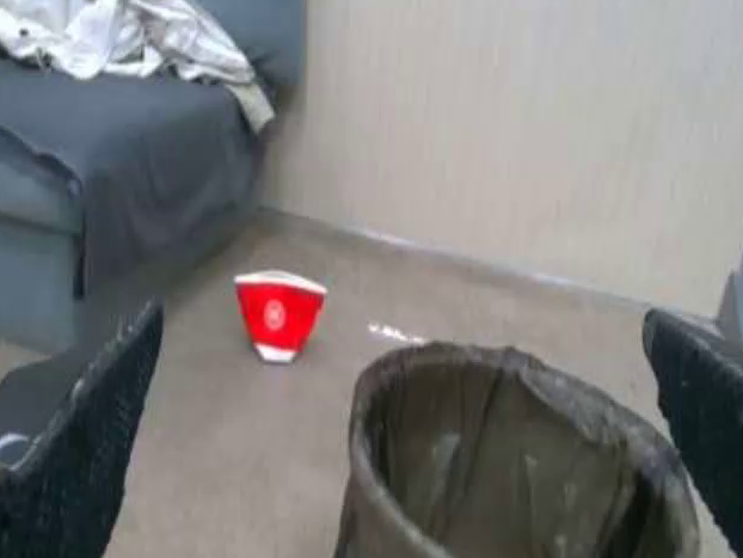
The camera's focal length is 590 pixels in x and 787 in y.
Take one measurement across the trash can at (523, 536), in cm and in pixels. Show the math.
Real span ≈ 24.4 cm
Edge pixels: (340, 522), (698, 550)
Apparent span = sqrt((698 - 340)^2 + (550 - 522)^2) = 359 px
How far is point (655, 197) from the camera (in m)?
1.420
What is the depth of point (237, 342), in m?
1.062
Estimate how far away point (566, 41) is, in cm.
135.6
